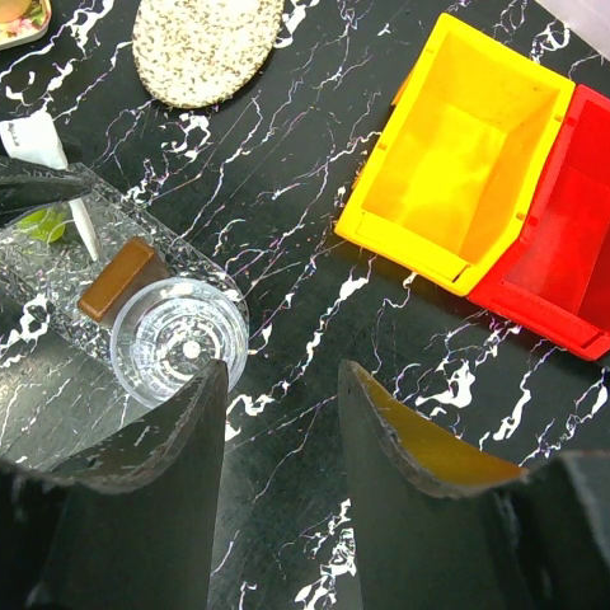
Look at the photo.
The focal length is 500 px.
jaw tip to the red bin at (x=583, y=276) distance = 0.401 m
